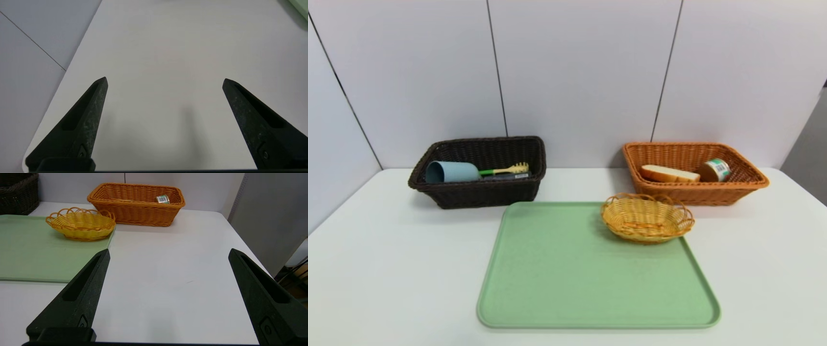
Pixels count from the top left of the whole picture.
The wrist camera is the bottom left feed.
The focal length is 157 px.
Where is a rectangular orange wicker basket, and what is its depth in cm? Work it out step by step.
Location: (136, 203)
Endpoints: (87, 201), (181, 207)
Span in the image = √((181 − 87)² + (207 − 201)²) = 94 px
True span ≈ 26.7 cm
Distance = focal length × true span ÷ span in the image = 157 × 26.7 ÷ 94 = 44.6 cm
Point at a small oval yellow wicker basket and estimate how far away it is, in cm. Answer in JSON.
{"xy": [81, 224], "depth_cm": 46.2}
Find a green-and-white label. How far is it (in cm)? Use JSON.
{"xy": [162, 198], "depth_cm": 52.4}
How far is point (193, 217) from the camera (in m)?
0.60
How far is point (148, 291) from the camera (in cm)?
31.0
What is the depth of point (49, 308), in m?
0.07
